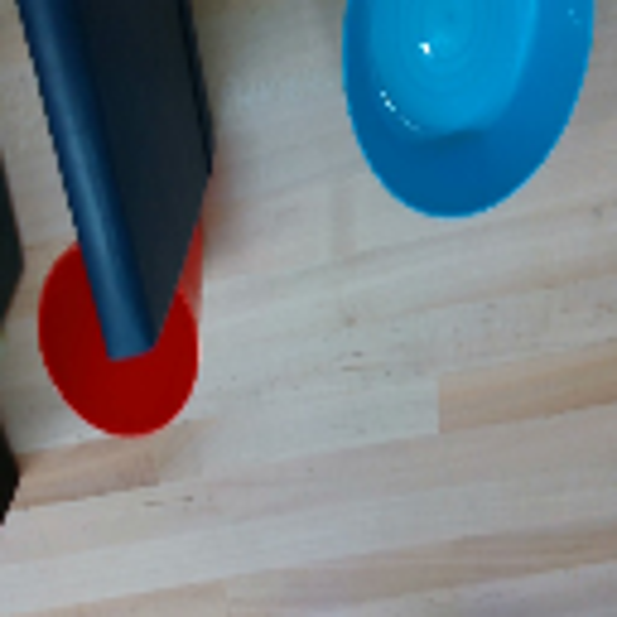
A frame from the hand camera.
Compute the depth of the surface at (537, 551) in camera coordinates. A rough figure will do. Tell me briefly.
The scene depth at the surface at (537, 551) is 43 centimetres.
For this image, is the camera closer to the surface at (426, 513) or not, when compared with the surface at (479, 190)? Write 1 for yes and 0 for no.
0
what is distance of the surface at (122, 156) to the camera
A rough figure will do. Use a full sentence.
Looking through the camera, the surface at (122, 156) is about 18 centimetres away.
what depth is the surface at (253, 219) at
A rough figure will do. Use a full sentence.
Along the camera's viewing axis, the surface at (253, 219) is 34 centimetres out.
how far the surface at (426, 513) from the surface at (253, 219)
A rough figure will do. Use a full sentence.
The Euclidean distance from the surface at (426, 513) to the surface at (253, 219) measures 20 centimetres.
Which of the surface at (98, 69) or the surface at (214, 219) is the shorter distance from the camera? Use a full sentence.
Of the surface at (98, 69) and the surface at (214, 219), the shallower in depth is the surface at (98, 69).
